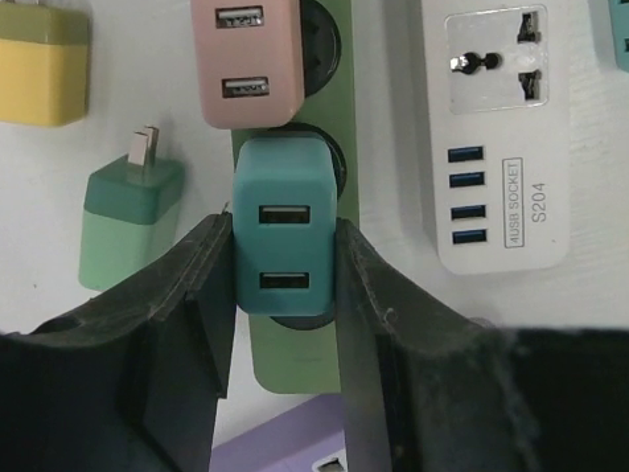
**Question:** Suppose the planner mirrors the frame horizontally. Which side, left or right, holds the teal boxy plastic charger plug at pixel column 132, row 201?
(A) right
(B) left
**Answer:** (A) right

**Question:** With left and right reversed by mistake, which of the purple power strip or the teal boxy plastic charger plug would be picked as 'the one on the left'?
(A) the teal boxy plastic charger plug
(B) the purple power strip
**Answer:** (B) the purple power strip

